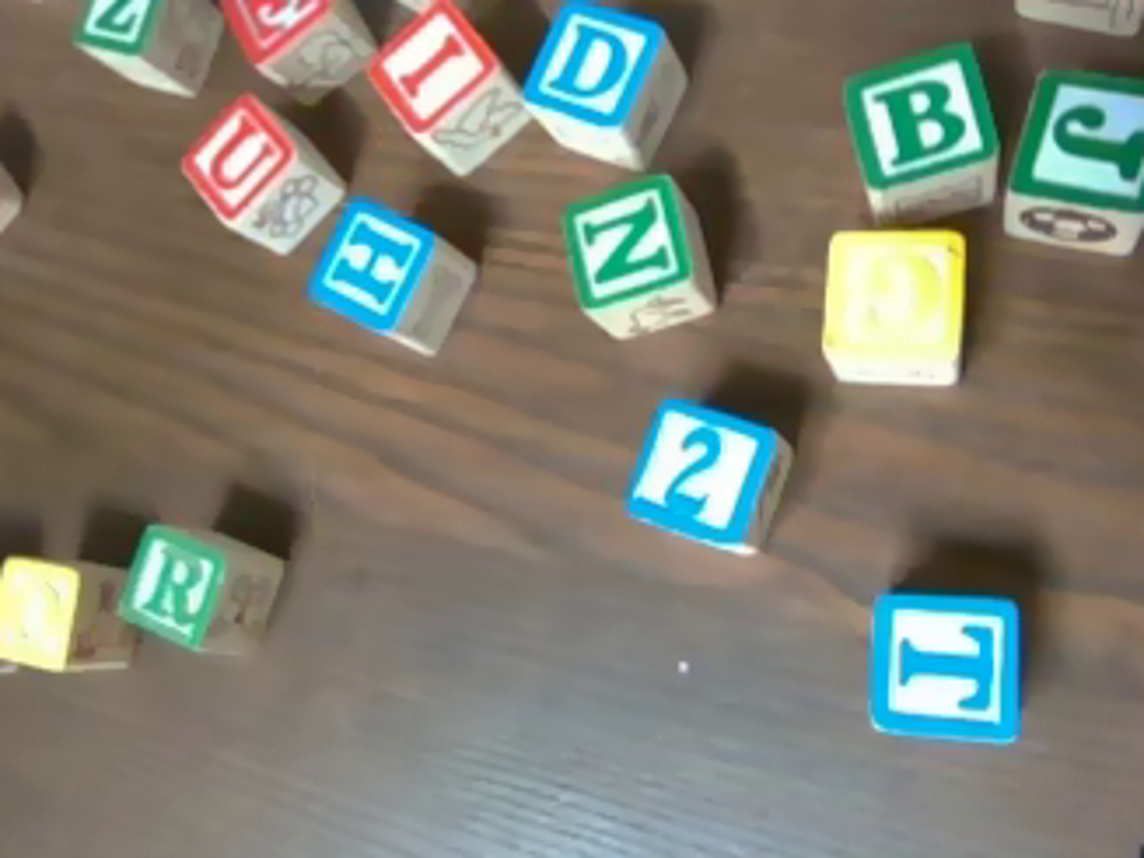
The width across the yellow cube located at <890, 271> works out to 2.9cm.
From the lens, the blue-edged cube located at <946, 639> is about 24.6cm away.
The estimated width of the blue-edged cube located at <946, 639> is 3.0cm.
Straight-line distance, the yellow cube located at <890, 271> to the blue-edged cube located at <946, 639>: 8.4cm.
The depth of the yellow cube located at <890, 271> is 26.0cm.
